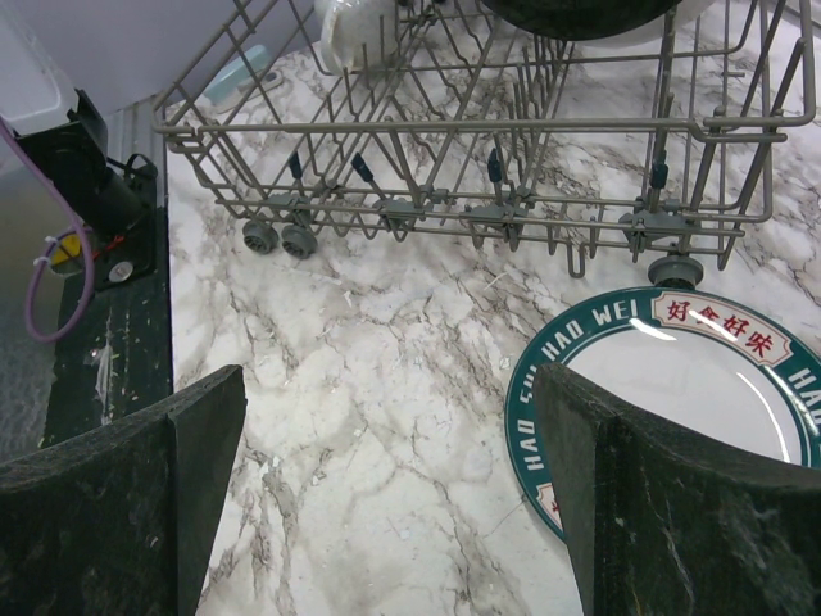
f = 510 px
Would a gripper entering from the left border of the photo reach the dish rack at 608,167 sooner than one entering from the right border? no
Which way should a virtual pan shift the view, right or left, so that the dish rack at 608,167 drifts toward the edge? left
